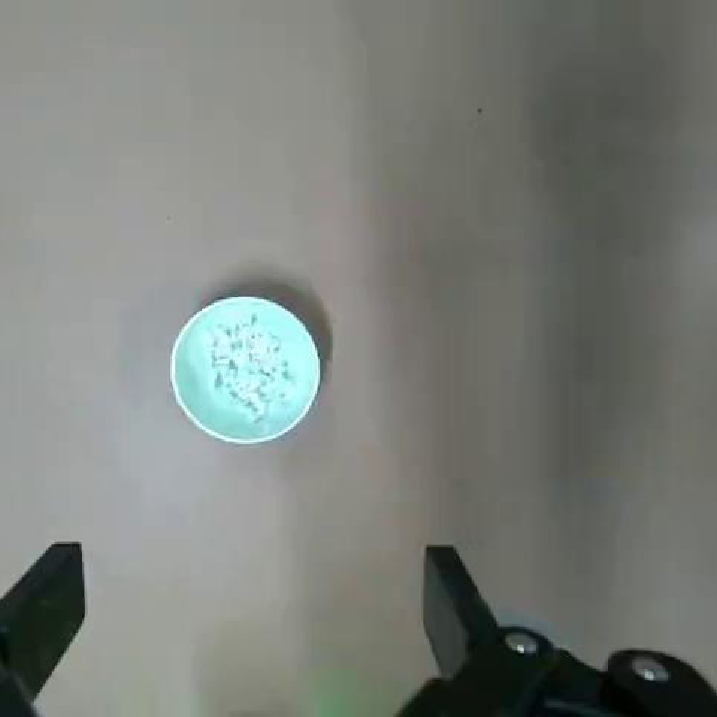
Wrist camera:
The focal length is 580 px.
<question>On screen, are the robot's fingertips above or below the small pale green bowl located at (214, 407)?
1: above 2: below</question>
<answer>2</answer>
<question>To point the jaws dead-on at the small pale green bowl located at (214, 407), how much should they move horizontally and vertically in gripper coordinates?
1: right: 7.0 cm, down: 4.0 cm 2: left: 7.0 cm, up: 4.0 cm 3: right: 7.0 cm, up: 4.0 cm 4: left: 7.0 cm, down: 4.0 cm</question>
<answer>4</answer>
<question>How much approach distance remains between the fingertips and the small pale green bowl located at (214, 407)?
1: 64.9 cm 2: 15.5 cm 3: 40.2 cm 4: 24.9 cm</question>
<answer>3</answer>
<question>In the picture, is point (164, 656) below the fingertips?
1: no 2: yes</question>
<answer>2</answer>
